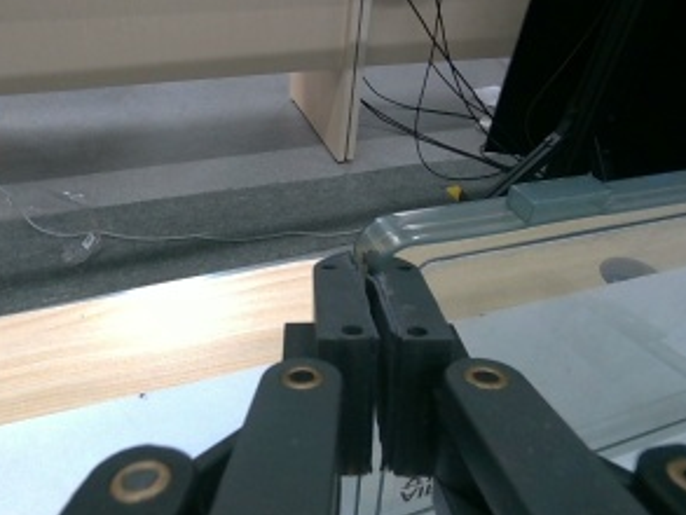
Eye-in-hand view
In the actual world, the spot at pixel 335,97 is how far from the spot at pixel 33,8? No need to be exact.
3 ft
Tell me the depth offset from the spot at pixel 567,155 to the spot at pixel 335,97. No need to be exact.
1 ft
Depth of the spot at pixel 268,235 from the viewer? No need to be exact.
5 ft
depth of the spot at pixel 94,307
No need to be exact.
1 ft
